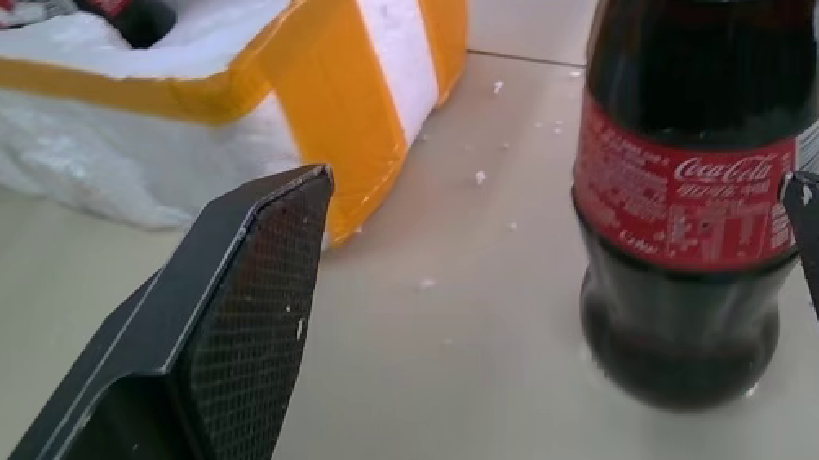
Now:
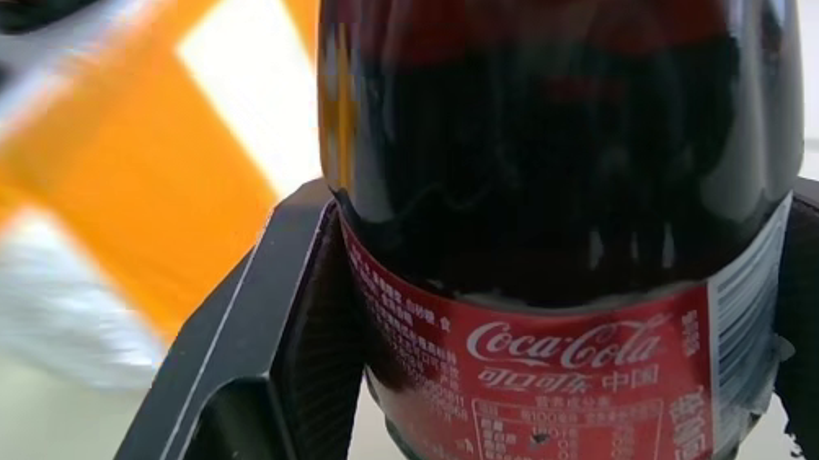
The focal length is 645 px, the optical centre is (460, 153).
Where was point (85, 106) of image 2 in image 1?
[303, 25]
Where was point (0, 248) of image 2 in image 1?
[250, 118]
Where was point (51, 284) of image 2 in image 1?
[267, 151]
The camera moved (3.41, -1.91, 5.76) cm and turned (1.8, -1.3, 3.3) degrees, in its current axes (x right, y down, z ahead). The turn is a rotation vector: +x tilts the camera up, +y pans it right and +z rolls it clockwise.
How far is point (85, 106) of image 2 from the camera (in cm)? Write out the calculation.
Same point in image 1: (303, 25)
Lens distortion: small
Without the rotation = (303, 25) rotated by (-1.8, 1.3, -3.3) degrees = (313, 55)
Disparity in x = 313 - 85 = 228 px
Pixels from centre = 313 - 460 = -147 px
Depth = (focal length × move right - pixels from centre × move ahead) / disparity = (645 × 3.41 - (-147) × 5.76) / 228 = (2199.45 - (-846.72)) / 228 = 3046.17 / 228 = 13.4 cm
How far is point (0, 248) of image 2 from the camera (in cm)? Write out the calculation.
Same point in image 1: (250, 118)
Lens distortion: too large to triangulate
Depth by eye ≈ 12.2 cm
